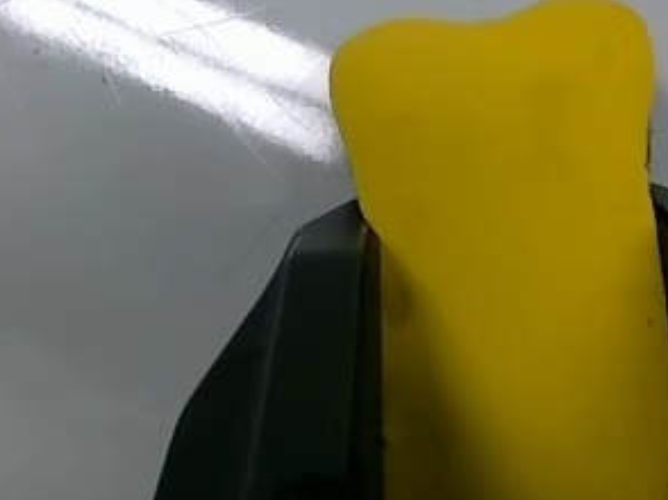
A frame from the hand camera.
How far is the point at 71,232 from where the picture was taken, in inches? 4.8
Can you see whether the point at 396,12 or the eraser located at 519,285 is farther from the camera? point at 396,12
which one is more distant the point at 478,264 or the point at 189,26 point at 189,26
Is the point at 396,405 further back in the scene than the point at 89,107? no
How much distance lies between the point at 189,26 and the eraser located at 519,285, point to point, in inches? 2.4
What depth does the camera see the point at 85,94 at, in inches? 4.8
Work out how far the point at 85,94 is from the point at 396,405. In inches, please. 2.5
